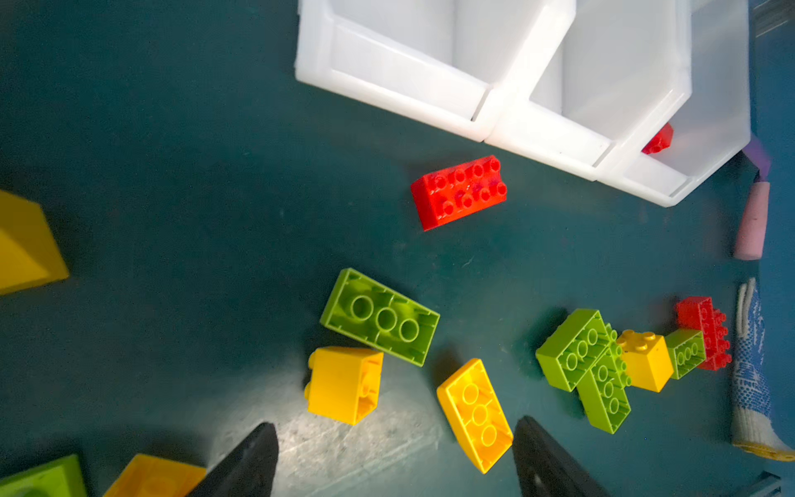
**Question:** In the camera view, which way is the small yellow lego seen at (650, 368) from the green brick seen at (368, 313): left or right?
**Answer:** Right.

**Question:** Can you confirm whether the small yellow lego seen at (650, 368) is wider than 2 centimetres?
**Answer:** Yes.

**Question:** Which way, closer to the camera or farther from it, must the small yellow lego seen at (650, 368) be carried to arrive at the green brick seen at (368, 313)?
**Answer:** Closer.

